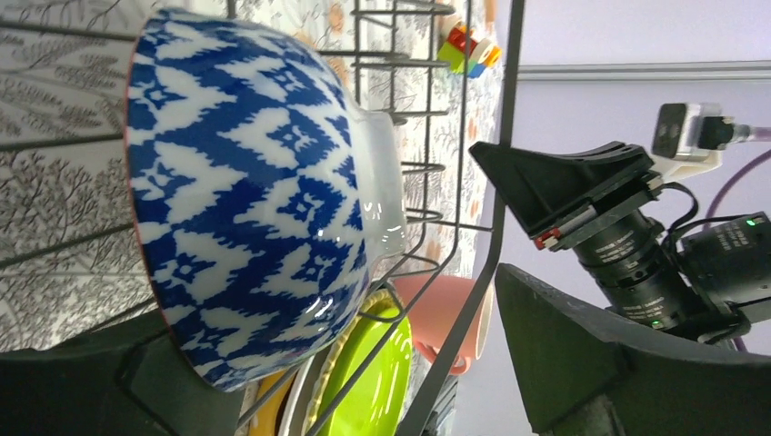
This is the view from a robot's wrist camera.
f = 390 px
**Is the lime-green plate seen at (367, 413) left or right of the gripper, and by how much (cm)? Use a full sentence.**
With respect to the gripper tips, the lateral displacement of the lime-green plate seen at (367, 413) is 1.4 cm to the left.

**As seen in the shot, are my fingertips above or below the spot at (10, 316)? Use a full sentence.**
The fingertips appear above the spot at (10, 316) in the shot.

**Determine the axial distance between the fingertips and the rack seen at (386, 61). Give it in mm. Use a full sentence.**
The approach depth from the fingertips to the rack seen at (386, 61) is about 250 mm.

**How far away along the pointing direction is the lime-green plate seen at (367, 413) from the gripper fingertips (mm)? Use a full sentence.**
The approach-axis offset between the TCP and the lime-green plate seen at (367, 413) is 5 mm.

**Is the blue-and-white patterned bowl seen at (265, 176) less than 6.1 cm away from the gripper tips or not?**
nope

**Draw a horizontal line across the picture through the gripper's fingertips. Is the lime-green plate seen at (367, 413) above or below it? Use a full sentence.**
In the picture, the lime-green plate seen at (367, 413) is below the gripper's fingertips.

